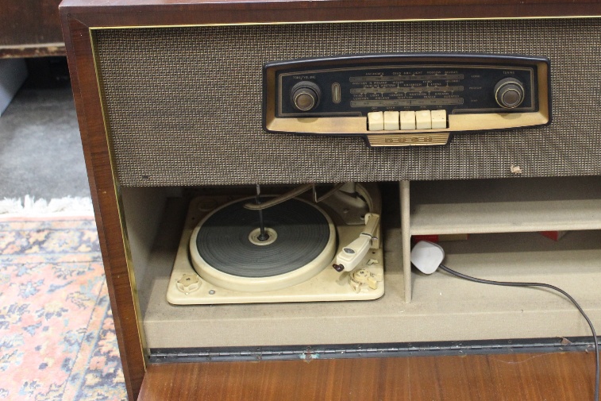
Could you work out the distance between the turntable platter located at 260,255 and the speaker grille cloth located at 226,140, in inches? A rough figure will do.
13 in
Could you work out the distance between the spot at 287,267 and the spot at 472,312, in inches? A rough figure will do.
12 in
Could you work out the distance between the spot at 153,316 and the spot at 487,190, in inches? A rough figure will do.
22 in
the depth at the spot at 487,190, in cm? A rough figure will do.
203 cm
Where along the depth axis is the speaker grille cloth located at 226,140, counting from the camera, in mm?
1821 mm
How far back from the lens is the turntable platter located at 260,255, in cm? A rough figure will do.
208 cm
